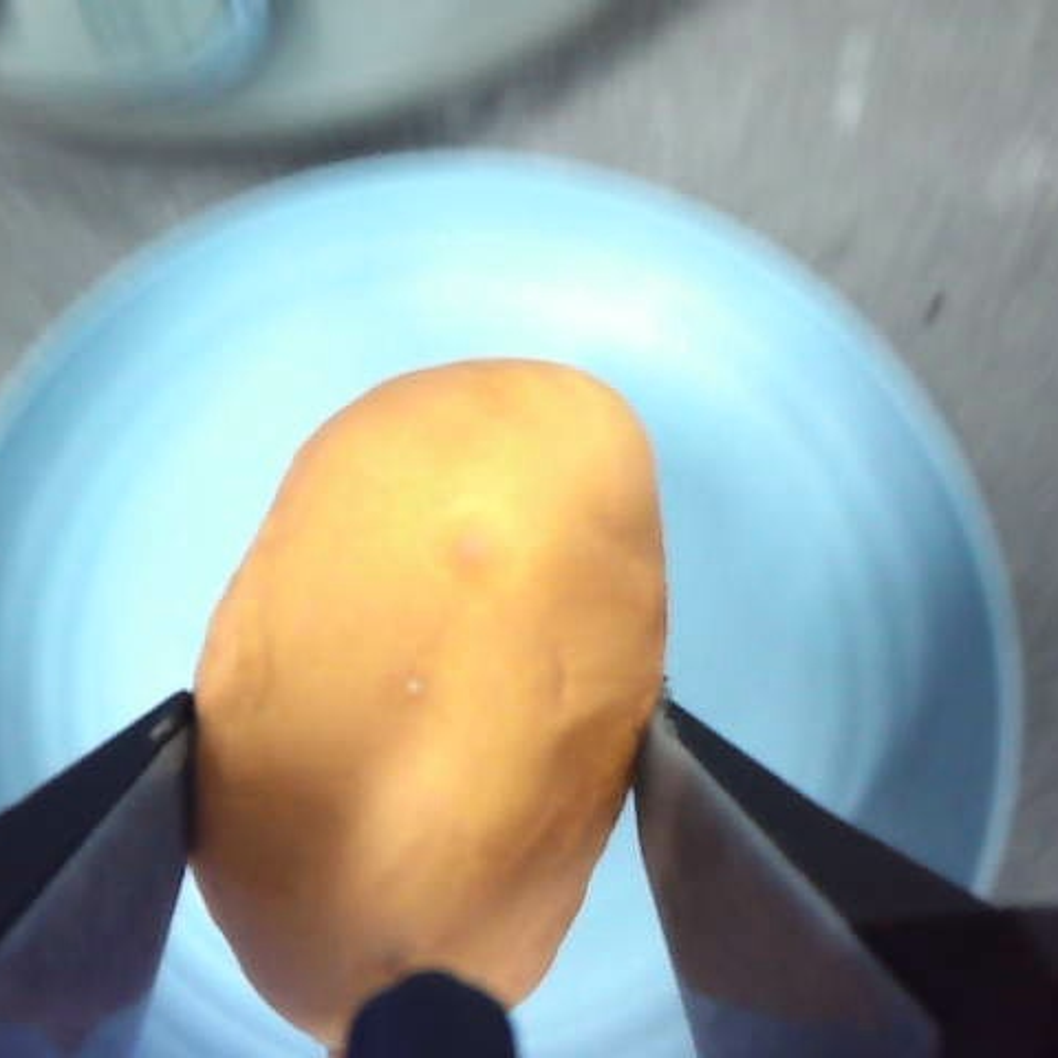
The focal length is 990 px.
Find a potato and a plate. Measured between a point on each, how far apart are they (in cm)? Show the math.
Potato: at (430, 671), depth ~ 10.2 cm
Plate: at (843, 640), depth ~ 19.9 cm
Offset across the image ~ 8.4 cm
Depth offset = 19.9 - 10.2 = 9.7 cm
Total distance = sqrt(offset across the image**2 + depth offset**2) = sqrt(8.4**2 + 9.7**2) = 12.8 cm
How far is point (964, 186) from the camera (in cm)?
22.8
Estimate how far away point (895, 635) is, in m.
0.196
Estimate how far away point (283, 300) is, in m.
0.219
